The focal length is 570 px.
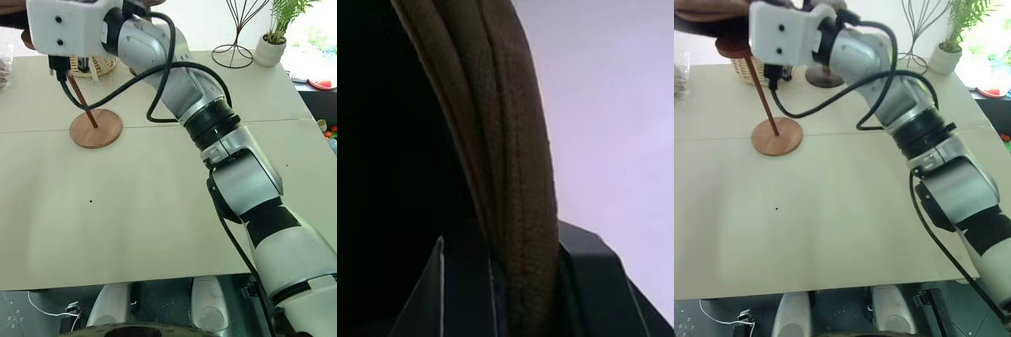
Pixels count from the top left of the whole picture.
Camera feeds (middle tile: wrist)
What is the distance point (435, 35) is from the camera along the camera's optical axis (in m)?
0.085

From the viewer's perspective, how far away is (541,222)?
7.5 cm

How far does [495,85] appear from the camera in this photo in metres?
0.082

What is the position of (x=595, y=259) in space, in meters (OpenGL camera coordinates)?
(0.011, -0.012, -0.076)

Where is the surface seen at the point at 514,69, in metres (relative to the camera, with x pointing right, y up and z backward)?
(0.001, 0.014, -0.085)

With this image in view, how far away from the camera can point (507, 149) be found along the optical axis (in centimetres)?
7.7

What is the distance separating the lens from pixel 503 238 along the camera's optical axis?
7.4cm

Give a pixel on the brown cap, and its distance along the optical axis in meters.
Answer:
[446,45], 0.084 meters

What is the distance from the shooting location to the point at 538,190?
7.7cm

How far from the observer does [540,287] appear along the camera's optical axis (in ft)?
0.239

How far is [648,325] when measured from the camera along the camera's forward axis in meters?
0.069
